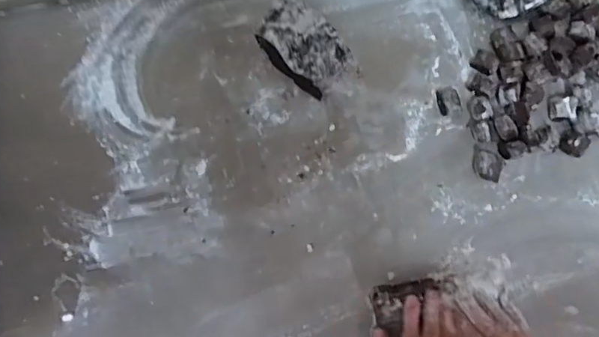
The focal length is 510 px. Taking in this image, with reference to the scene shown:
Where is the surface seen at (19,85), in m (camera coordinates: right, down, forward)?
(-0.363, -0.112, 0.702)

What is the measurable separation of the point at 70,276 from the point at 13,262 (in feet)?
0.243

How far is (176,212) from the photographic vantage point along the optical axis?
64.9cm

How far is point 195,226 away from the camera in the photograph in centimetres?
64.2

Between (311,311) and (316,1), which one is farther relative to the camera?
(316,1)

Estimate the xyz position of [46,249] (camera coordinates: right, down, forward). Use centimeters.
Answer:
(-29.6, 9.2, 65.1)

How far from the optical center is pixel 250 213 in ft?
2.092

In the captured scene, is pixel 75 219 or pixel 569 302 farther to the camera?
pixel 75 219

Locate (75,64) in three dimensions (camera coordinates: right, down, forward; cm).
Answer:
(-29.6, -14.1, 70.4)

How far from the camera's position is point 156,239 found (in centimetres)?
64.5

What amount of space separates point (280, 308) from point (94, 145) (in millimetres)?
312

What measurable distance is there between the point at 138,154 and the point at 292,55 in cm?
23.4

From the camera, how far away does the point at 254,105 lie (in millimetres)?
669

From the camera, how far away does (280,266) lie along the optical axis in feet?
2.038

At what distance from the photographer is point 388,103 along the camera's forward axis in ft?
2.142

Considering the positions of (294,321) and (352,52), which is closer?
(294,321)

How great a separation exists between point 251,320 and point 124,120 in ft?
0.992

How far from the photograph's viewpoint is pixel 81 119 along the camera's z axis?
688mm

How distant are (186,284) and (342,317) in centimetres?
18.5

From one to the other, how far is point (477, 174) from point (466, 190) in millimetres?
24

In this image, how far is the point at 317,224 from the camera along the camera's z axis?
24.65 inches
